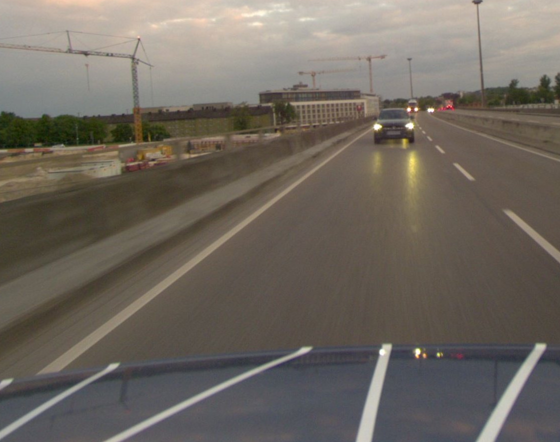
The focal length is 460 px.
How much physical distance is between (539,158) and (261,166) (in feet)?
27.4

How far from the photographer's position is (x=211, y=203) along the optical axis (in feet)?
27.3

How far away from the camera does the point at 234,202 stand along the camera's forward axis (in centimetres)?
836

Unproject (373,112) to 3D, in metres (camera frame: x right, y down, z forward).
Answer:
(10.72, -12.33, 51.45)

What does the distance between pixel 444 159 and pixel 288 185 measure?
5.87 m

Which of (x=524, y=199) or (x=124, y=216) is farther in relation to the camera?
(x=524, y=199)

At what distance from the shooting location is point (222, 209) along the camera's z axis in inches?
309

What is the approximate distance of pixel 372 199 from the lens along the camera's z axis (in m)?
8.56

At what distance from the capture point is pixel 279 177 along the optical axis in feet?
36.0

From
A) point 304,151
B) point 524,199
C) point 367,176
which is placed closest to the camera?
point 524,199

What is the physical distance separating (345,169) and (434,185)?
370cm

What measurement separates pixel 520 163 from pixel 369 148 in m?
7.80

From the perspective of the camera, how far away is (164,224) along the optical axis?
277 inches

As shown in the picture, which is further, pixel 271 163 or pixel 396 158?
pixel 396 158

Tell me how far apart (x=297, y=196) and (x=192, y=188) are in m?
2.12

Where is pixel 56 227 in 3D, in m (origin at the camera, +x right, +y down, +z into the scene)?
(-2.14, 0.01, 5.29)

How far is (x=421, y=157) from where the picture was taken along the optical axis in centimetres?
1493

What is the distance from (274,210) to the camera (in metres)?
8.31

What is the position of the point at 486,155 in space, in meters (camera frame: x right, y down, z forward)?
(6.85, -2.01, 14.24)

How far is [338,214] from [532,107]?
167ft

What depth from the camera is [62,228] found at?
17.6ft

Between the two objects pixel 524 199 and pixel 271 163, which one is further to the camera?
pixel 271 163

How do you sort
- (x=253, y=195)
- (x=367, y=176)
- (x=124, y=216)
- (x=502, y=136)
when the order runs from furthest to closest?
(x=502, y=136) > (x=367, y=176) > (x=253, y=195) > (x=124, y=216)
